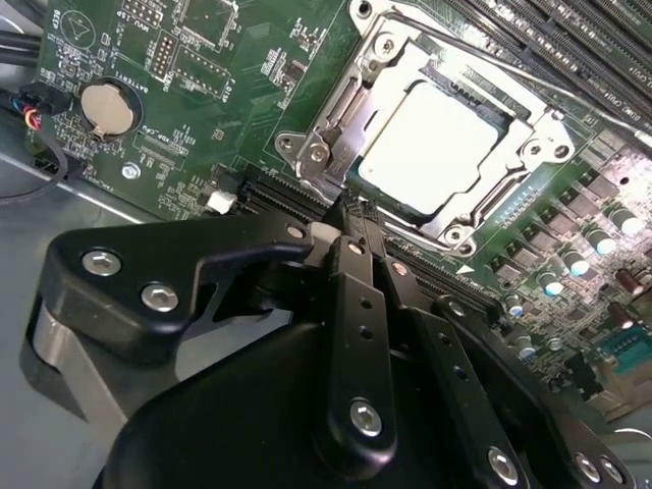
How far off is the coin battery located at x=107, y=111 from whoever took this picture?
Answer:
About 154 mm.
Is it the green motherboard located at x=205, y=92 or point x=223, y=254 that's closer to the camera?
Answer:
Point x=223, y=254.
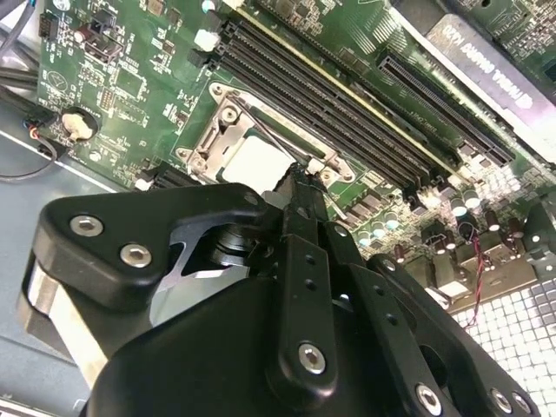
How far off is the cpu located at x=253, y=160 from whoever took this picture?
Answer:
About 212 mm.
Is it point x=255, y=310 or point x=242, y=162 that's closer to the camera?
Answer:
Point x=255, y=310.
